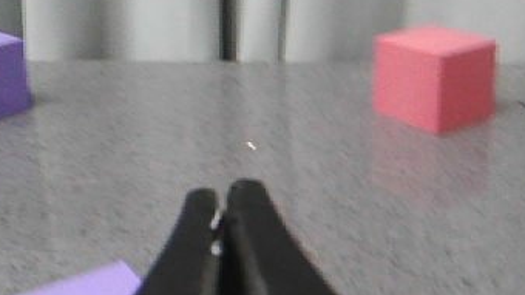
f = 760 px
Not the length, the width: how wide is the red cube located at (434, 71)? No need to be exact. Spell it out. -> eight centimetres
